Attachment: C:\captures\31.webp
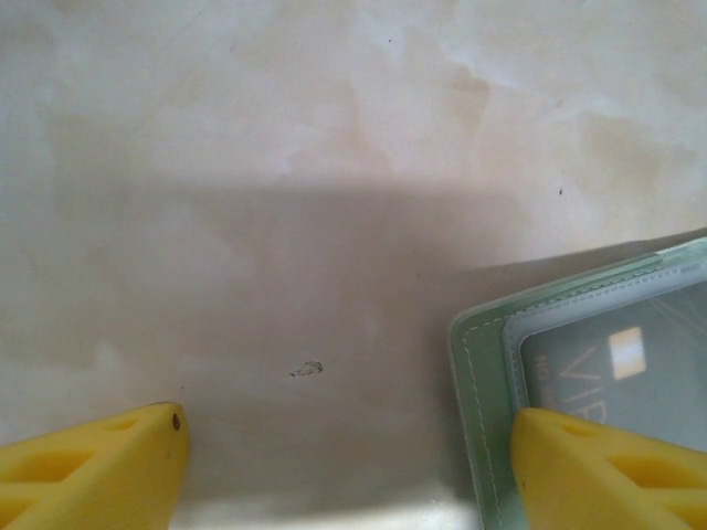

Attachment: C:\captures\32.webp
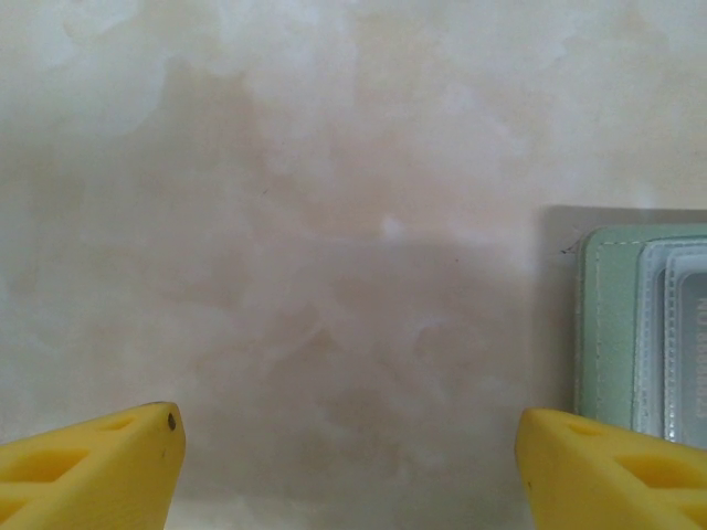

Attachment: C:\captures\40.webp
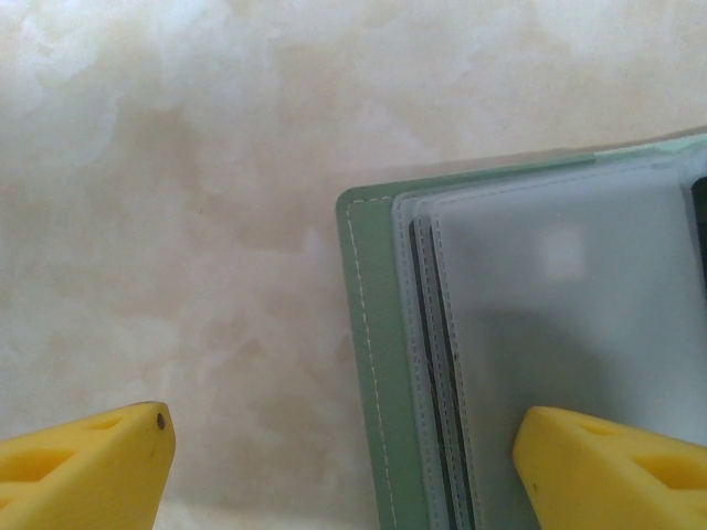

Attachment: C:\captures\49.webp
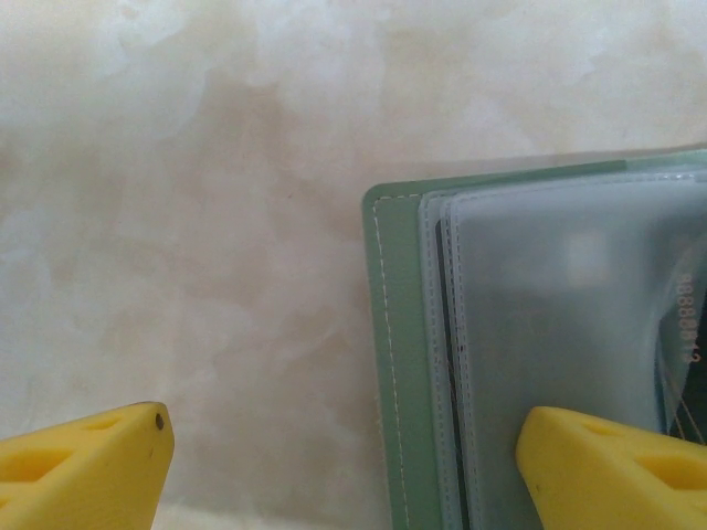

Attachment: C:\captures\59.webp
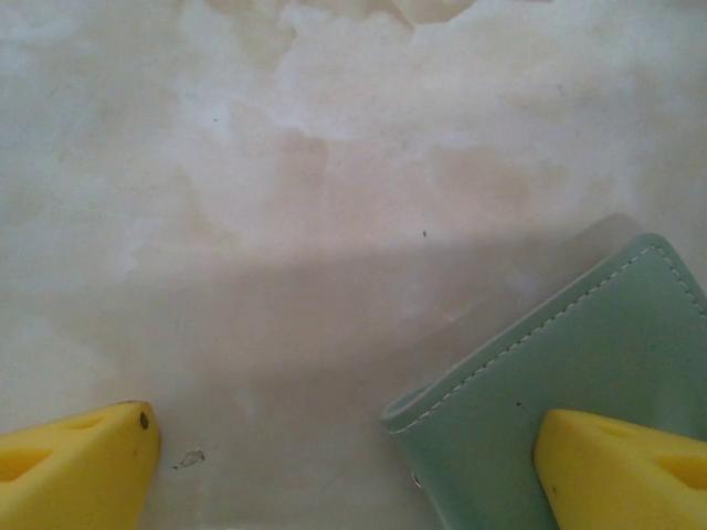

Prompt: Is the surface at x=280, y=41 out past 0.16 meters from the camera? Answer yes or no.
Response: no

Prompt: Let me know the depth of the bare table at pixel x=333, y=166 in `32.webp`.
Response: about 0.104 meters

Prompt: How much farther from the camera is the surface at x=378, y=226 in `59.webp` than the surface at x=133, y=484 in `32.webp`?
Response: 0.025 meters

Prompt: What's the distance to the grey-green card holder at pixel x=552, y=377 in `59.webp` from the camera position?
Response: about 0.091 meters

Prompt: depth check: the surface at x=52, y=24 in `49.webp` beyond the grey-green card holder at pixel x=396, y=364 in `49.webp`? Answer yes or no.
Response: yes

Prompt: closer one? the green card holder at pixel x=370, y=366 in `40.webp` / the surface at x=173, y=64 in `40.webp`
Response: the green card holder at pixel x=370, y=366 in `40.webp`

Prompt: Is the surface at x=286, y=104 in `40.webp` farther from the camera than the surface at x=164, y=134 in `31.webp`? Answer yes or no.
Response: yes

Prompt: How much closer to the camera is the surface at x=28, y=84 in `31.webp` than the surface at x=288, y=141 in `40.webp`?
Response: 0.024 meters

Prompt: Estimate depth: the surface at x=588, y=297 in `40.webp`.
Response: about 0.092 meters

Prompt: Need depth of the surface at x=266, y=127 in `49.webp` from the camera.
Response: about 0.111 meters

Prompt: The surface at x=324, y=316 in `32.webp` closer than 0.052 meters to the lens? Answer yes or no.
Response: no

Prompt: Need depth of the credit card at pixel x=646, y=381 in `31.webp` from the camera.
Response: about 0.101 meters

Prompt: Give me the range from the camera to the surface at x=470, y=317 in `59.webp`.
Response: about 0.101 meters

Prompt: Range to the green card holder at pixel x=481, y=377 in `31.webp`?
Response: about 0.096 meters

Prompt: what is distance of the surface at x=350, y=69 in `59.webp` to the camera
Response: about 0.098 meters

